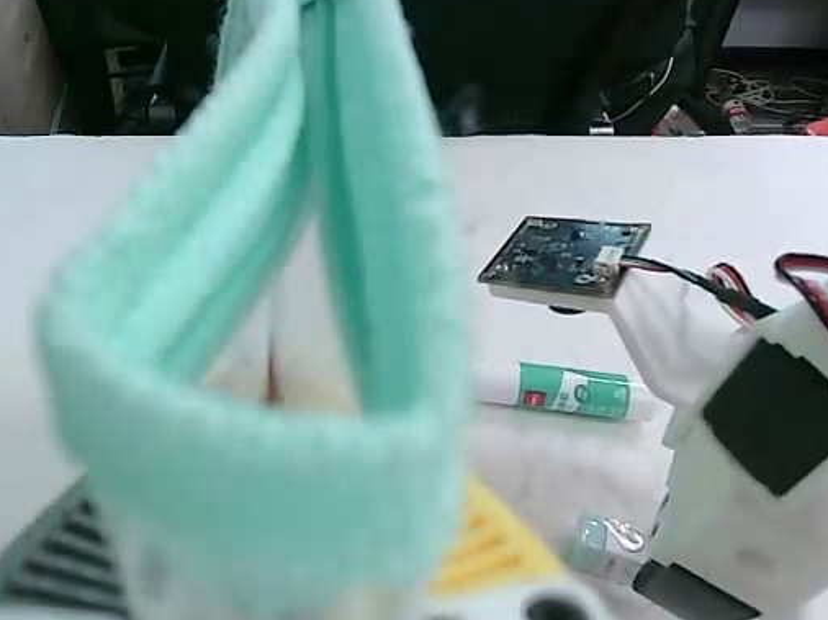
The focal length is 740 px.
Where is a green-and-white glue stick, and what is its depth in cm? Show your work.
Location: (531, 386)
Opposite edges: (563, 411), (568, 369)
Apparent span = √((568 - 563)² + (411 - 369)²) = 42 px
Actual span ≈ 1.9 cm
Depth = focal length × actual span / apparent span = 740 × 1.9 / 42 = 33.5 cm
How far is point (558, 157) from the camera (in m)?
0.505
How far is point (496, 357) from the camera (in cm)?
36.5
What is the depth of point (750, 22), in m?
2.129
